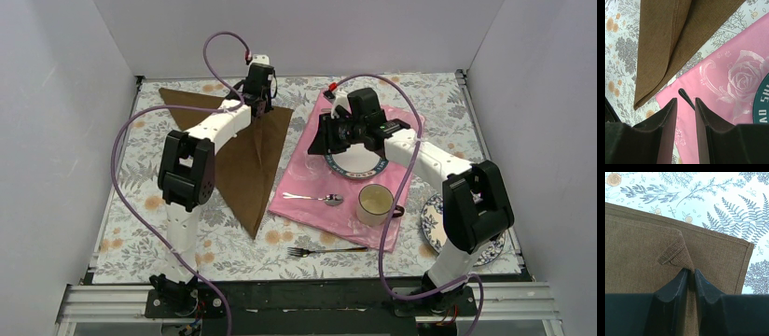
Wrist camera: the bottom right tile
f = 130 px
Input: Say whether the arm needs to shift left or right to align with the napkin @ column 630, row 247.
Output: left
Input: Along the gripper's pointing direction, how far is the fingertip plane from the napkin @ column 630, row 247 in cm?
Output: 7.2
